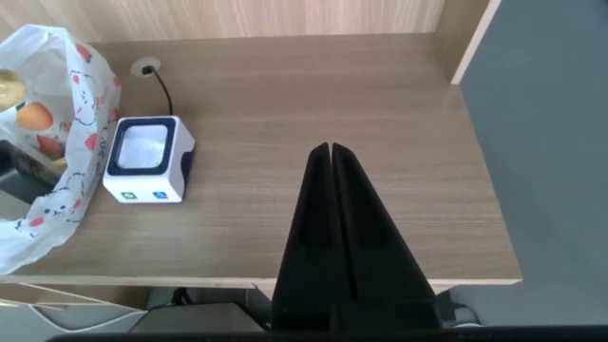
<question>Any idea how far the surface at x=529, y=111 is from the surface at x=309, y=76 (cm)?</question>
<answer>134.3</answer>
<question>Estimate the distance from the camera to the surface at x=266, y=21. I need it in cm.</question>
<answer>59.4</answer>
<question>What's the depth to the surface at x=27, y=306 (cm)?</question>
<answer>105.0</answer>
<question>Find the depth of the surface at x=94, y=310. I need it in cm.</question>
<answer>103.0</answer>
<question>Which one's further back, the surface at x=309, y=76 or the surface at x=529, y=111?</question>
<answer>surface at x=529, y=111</answer>
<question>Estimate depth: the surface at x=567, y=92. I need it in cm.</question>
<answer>148.0</answer>
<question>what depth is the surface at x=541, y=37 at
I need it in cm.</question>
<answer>168.4</answer>
